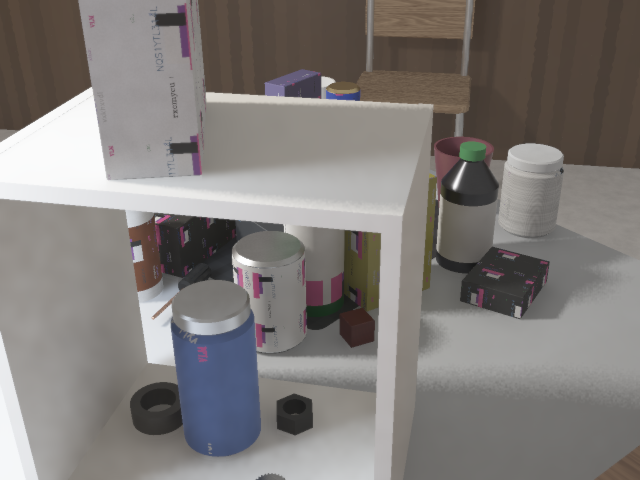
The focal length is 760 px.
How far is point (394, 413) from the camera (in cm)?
47.9
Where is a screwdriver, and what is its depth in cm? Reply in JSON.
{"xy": [189, 278], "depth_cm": 88.5}
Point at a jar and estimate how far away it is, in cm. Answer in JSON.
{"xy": [531, 190], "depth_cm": 97.0}
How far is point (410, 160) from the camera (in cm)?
47.6
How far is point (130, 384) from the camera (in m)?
0.72
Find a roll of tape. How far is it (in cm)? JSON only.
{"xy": [159, 418], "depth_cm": 66.0}
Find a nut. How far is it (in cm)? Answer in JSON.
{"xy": [297, 408], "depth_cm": 68.8}
